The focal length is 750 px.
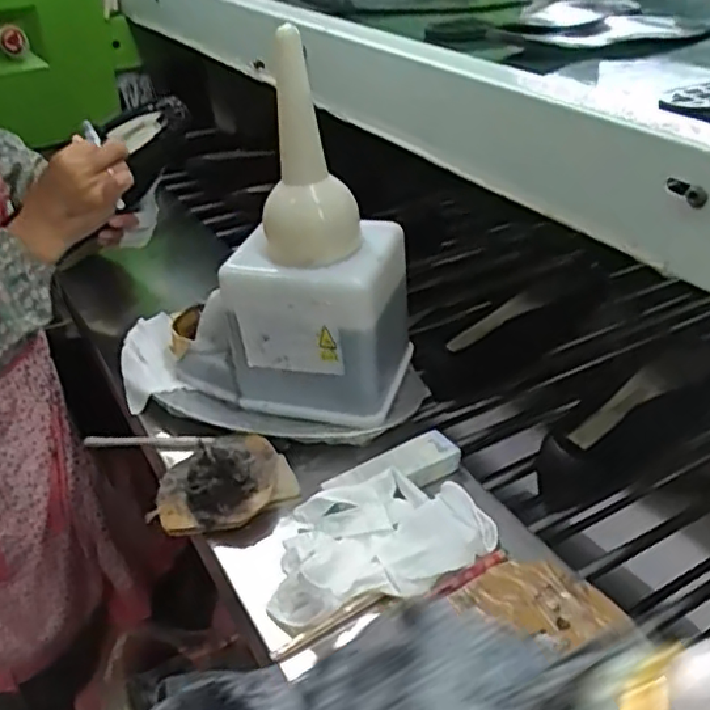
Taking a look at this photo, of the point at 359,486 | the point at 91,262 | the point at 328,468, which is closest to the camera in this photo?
the point at 359,486

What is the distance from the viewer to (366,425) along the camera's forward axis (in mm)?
728

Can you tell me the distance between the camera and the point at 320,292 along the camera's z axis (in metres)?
0.676

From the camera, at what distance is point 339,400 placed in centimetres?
73.4

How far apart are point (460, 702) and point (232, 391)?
56.4 cm

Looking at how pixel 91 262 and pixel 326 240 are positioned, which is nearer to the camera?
pixel 326 240

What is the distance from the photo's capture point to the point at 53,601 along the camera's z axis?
1033 mm

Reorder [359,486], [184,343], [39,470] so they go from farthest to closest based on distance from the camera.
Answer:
[39,470] > [184,343] > [359,486]

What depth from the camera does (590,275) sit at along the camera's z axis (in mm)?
891

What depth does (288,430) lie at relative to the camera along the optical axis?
74.4 centimetres

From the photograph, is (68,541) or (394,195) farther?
(394,195)

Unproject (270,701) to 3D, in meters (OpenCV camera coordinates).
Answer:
(-0.032, 0.130, 0.281)

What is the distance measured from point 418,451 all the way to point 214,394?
0.237 m

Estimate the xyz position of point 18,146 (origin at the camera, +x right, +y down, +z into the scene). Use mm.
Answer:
(-469, -292, 1047)

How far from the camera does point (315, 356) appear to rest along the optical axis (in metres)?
0.713

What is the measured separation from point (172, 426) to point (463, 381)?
0.333 m

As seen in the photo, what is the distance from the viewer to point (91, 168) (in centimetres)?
76.8

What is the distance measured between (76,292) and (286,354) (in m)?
0.536

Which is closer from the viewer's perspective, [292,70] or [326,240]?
[292,70]

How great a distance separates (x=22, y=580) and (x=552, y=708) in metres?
0.942

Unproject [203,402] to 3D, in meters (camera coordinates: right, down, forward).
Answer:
(-0.161, 0.051, 0.800)

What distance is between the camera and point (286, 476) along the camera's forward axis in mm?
681

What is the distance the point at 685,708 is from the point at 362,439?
536 millimetres
